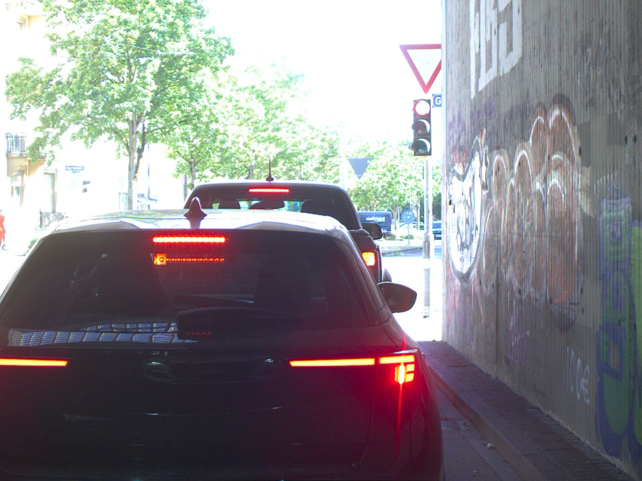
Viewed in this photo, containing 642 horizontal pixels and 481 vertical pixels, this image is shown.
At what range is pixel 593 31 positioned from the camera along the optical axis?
8553 millimetres

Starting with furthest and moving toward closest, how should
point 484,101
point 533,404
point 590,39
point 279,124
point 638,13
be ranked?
point 279,124 > point 484,101 > point 533,404 > point 590,39 > point 638,13

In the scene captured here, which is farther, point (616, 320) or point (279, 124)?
point (279, 124)

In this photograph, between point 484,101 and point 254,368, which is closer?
point 254,368

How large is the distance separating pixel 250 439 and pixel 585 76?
206 inches

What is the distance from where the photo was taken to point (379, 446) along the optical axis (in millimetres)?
4344

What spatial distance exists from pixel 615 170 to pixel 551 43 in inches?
87.6

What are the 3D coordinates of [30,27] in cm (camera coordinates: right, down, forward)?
(-1338, -976, 6326)

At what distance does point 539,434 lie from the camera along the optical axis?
9105 millimetres

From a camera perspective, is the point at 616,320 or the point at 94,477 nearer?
the point at 94,477

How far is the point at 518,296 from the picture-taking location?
11.4 meters

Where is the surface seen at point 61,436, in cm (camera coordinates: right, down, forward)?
(-81, 61, 433)

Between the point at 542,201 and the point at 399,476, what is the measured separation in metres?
6.21

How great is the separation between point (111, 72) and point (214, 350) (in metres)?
50.7

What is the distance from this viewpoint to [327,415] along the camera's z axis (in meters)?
4.34

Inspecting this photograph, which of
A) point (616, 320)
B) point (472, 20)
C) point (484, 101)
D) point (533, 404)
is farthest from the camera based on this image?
point (472, 20)

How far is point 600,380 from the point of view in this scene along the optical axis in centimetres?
843

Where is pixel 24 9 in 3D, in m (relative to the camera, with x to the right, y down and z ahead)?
(-13.30, -10.30, 61.66)

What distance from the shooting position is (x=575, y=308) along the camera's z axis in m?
9.18

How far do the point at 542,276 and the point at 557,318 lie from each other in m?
0.62

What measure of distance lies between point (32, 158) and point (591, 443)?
5538 centimetres

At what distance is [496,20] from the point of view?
1262 cm

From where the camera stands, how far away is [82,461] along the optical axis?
4296 mm
